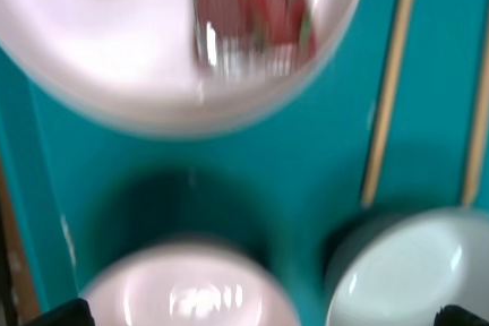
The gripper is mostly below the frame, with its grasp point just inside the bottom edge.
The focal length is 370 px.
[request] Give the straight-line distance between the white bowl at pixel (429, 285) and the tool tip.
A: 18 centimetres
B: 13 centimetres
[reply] A: 18 centimetres
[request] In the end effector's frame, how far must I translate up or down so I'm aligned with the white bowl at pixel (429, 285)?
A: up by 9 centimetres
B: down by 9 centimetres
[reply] B: down by 9 centimetres
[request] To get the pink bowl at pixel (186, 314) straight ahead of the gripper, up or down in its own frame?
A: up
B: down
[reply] B: down
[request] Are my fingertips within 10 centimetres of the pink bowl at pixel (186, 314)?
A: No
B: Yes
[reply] A: No
